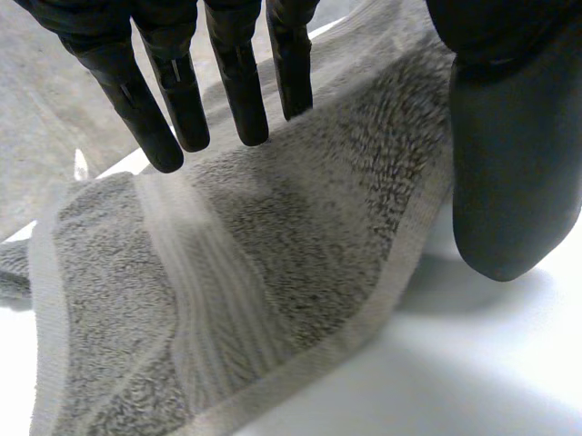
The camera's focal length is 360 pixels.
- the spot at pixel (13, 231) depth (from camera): 580 millimeters
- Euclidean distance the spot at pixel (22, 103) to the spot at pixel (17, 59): 67 millimeters
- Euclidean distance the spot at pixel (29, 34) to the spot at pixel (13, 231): 319 millimeters
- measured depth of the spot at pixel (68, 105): 612 millimeters
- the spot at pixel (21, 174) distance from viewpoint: 580 millimeters
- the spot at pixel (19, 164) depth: 577 millimeters
